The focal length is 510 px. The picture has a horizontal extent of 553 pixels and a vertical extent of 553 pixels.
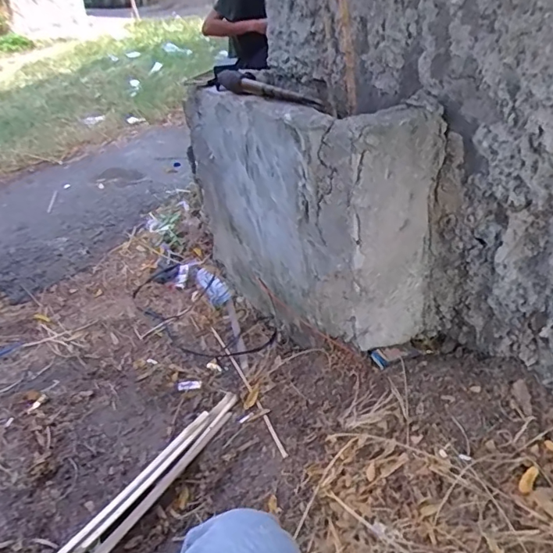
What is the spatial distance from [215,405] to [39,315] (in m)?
0.734

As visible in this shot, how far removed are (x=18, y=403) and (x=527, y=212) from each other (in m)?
1.258

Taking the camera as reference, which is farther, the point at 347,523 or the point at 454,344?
the point at 454,344

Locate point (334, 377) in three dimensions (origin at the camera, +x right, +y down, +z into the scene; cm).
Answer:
(13.1, 22.7, 114.3)

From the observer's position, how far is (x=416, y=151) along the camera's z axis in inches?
38.98

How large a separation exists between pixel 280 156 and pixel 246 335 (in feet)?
1.760

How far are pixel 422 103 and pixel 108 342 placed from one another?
104.1 cm

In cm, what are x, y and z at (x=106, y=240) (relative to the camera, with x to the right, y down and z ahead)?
(-61.3, -13.1, 183.5)

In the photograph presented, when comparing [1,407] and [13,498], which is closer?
[13,498]

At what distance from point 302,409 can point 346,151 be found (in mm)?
560

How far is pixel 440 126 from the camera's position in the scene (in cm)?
98.8

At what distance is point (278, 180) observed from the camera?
43.15 inches

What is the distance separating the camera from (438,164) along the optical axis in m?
1.024

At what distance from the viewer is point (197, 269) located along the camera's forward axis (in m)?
1.631

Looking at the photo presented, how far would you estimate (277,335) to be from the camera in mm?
1331

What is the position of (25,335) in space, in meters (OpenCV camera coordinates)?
(-0.755, 0.177, 1.530)

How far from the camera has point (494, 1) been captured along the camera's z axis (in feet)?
2.728

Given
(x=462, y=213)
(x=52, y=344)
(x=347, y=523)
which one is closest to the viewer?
(x=347, y=523)

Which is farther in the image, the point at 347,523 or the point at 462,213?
the point at 462,213

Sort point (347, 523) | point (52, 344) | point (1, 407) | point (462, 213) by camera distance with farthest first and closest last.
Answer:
point (52, 344), point (1, 407), point (462, 213), point (347, 523)

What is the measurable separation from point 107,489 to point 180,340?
1.461 ft

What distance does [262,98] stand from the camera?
1.097 metres

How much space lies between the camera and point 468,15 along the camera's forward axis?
0.879 m
